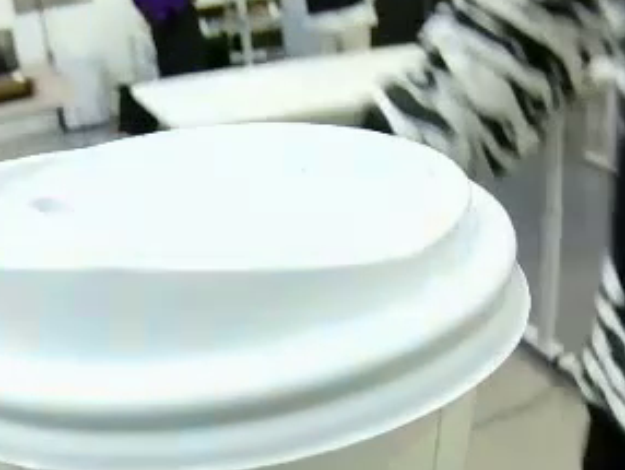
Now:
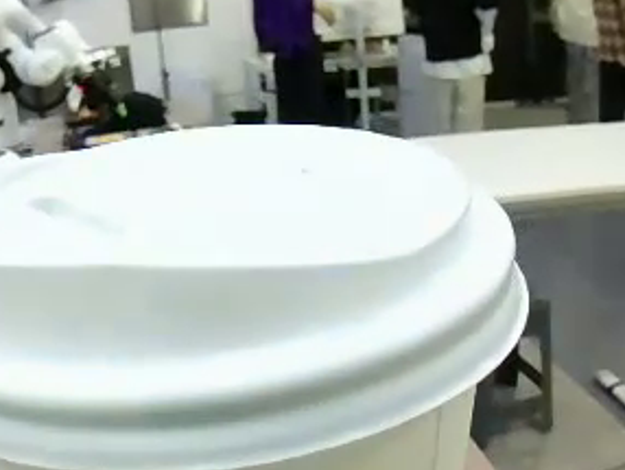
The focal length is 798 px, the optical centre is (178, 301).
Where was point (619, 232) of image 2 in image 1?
[518, 174]
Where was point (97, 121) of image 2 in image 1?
out of view
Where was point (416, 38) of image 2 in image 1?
out of view
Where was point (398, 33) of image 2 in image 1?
out of view
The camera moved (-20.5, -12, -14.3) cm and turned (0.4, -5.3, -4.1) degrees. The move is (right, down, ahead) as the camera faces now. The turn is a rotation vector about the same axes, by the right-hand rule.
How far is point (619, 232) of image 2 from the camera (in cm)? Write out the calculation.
In image 1: (518, 174)
Lens distortion: too large to triangulate
Depth by eye ≈ 375.9 cm
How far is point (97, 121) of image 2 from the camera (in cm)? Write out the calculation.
In image 1: out of view, so can't triangulate
Depth by eye ≈ 239.6 cm
